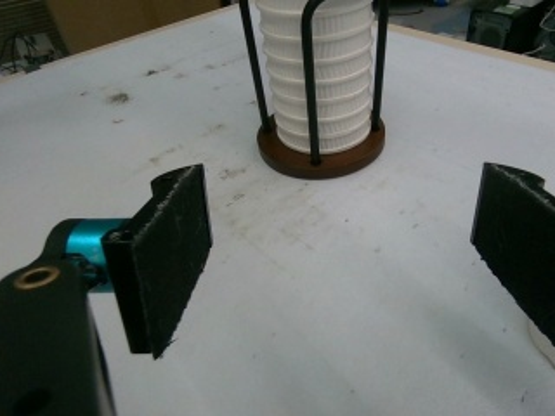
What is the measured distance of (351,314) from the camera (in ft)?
0.65

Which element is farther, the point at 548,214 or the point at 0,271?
the point at 0,271

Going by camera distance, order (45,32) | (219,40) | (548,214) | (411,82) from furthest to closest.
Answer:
(45,32)
(219,40)
(411,82)
(548,214)

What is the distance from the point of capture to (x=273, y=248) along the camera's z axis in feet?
0.79

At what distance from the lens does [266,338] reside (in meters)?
0.20

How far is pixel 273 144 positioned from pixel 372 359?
0.18m

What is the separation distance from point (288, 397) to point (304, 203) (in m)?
0.13

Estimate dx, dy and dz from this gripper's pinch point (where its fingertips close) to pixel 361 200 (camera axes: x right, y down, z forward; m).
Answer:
(0.040, -0.012, 0.151)

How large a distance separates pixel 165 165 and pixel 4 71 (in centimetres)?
226.4

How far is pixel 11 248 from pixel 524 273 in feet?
1.01

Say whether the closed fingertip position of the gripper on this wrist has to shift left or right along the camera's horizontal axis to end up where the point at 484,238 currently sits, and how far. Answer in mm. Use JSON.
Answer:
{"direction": "right", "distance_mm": 37}

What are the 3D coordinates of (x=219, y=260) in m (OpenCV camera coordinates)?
(-0.035, 0.033, 0.239)

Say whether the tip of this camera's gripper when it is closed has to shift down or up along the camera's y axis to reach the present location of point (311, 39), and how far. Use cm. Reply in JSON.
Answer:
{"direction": "up", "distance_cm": 10.4}

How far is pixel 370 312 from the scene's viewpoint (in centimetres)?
19.7

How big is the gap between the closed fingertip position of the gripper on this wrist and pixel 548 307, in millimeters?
55

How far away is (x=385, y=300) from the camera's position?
0.20m

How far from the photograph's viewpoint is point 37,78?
1.664ft

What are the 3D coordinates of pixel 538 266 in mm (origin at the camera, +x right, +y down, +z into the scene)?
(56, 12, 76)

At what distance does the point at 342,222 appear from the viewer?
248 mm

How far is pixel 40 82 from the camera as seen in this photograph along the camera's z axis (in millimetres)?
496

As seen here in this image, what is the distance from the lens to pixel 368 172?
11.14 inches

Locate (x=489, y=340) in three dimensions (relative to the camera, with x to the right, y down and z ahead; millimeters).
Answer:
(105, 66, 176)

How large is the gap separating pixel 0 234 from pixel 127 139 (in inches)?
5.01

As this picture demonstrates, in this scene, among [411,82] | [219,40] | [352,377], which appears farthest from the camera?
[219,40]

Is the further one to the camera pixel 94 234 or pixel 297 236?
pixel 297 236

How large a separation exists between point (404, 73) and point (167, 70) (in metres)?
0.29

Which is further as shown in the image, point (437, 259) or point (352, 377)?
point (437, 259)
